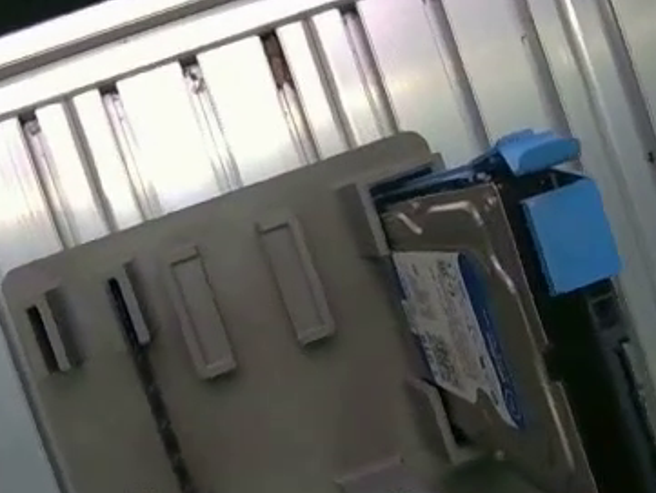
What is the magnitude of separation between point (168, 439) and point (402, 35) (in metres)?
0.218

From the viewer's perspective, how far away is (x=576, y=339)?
198mm

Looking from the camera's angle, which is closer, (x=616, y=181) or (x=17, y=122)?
(x=17, y=122)

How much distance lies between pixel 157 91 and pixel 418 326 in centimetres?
15.9

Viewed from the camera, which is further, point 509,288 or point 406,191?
point 406,191

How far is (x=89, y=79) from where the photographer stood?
0.325 m

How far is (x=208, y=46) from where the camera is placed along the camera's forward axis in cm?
33.6

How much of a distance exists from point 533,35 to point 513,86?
2.8 cm

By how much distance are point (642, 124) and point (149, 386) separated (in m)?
0.267

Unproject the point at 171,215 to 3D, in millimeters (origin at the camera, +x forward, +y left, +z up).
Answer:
(324, 72, 14)

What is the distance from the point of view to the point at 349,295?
1.101ft

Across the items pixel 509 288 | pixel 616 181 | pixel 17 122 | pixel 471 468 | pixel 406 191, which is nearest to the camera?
pixel 509 288

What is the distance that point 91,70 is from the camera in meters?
0.325

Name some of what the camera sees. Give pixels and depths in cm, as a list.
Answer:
- disk (511, 330): 21.4 cm
- tray (258, 421): 33.1 cm

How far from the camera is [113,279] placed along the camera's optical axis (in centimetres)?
30.2

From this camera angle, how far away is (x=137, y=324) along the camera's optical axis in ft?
0.981

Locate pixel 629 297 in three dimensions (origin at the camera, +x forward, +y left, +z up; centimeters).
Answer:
(36.9, -14.5, -2.5)

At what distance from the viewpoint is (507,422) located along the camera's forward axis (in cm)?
24.3
